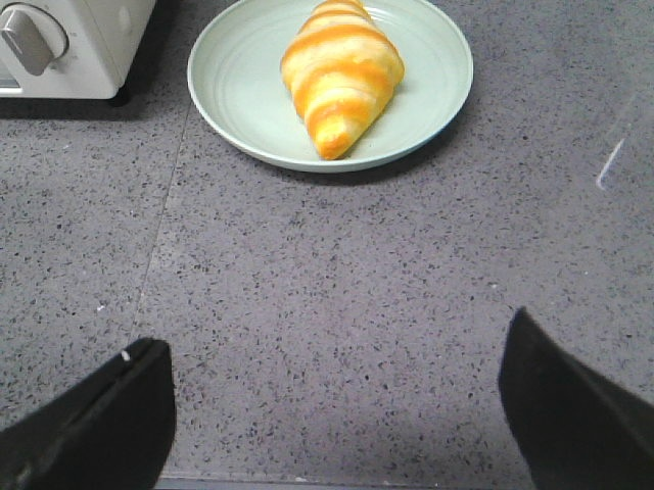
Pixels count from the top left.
- what's the in-plane offset to the bread from the tool tip's line
Answer in centimetres. Number only. Count right and down as positive.
= 0.7, -5.8
- the depth at the bread? Answer in centimetres. Number only.
= 32.1
